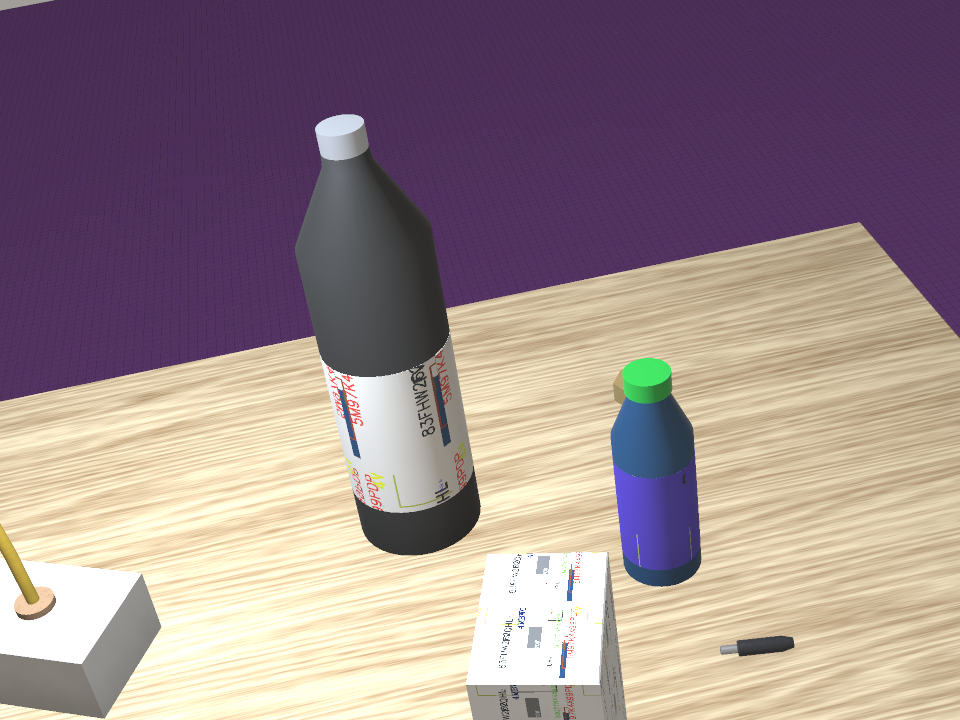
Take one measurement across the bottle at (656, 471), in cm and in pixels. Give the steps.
True size ≈ 5.2 cm
Edges: (614, 476), (695, 468)
Size in pixels = √((695 − 614)² + (476 − 468)²) = 81 px
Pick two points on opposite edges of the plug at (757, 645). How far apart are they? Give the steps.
True size ≈ 4.5 cm
Edges: (720, 650), (793, 642)
Size in pixels = √((793 − 720)² + (650 − 642)²) = 73 px
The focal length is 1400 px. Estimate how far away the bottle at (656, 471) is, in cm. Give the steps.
Depth = focal length × true size ÷ size in pixels = 1400 × 5.2 ÷ 81 = 89.9 cm
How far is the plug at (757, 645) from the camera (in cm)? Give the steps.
Depth = focal length × true size ÷ size in pixels = 1400 × 4.5 ÷ 73 = 86.3 cm
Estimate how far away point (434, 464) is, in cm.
94.5
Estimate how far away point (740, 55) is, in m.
3.884
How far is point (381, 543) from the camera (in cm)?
98.9
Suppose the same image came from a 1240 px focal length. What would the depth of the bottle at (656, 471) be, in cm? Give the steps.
Depth = focal length × true size ÷ size in pixels = 1240 × 5.2 ÷ 81 = 79.6 cm
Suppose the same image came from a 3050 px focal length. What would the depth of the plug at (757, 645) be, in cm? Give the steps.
Depth = focal length × true size ÷ size in pixels = 3050 × 4.5 ÷ 73 = 188.0 cm
